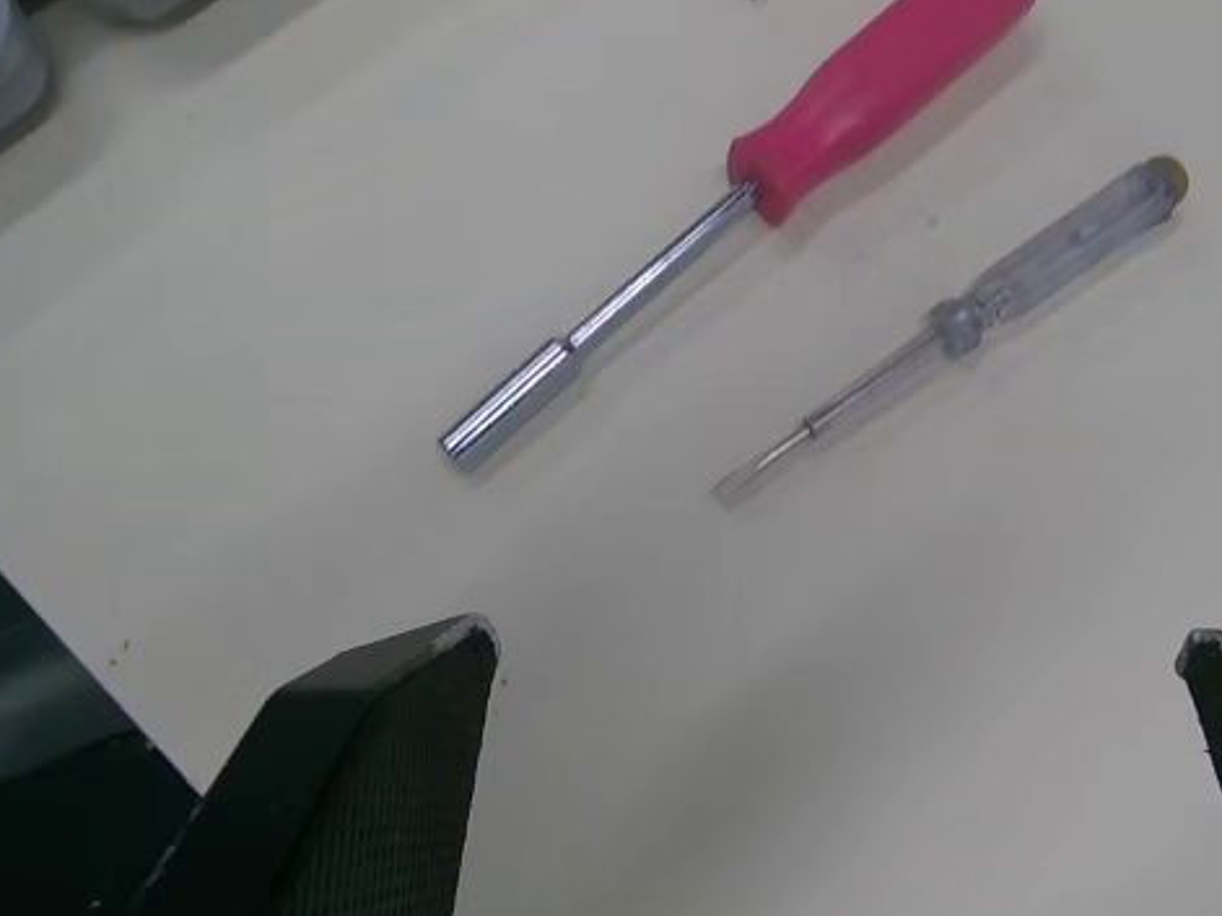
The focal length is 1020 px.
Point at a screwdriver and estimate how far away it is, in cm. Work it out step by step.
Location: (1145, 193)
Endpoints: (713, 492), (1184, 170)
Apparent size = √((1184 - 713)² + (492 - 170)²) = 571 px
Real size ≈ 13.3 cm
Depth = focal length × real size / apparent size = 1020 × 13.3 / 571 = 23.8 cm
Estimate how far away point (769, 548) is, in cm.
22.1
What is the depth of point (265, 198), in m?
0.217
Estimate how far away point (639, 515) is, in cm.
21.9
